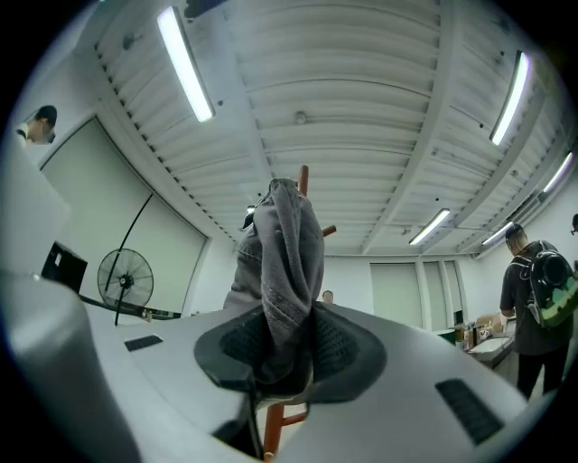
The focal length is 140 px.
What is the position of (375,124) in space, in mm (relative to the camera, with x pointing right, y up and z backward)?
(1261, 1582, -1511)

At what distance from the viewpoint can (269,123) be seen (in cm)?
175.5

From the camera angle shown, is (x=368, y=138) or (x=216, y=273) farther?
(x=216, y=273)

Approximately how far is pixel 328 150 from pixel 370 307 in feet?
16.010

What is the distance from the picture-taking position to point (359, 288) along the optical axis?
14.212 feet

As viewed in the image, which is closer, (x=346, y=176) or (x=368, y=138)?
(x=368, y=138)

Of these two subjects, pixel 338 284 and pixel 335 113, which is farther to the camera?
pixel 338 284

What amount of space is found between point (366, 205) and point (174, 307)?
6194 millimetres

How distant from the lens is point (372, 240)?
12.409ft

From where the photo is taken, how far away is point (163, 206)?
291.9 centimetres

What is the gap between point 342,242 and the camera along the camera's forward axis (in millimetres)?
4668

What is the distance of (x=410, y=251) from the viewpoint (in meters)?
4.300

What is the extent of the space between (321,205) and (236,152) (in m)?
2.168

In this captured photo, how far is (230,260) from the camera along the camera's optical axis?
5.452 meters

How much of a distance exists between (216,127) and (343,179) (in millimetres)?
2486

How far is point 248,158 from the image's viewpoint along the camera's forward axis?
7.592 ft

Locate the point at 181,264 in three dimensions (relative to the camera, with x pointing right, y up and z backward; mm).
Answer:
(-3384, -1036, -3581)

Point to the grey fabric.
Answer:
[285,261]
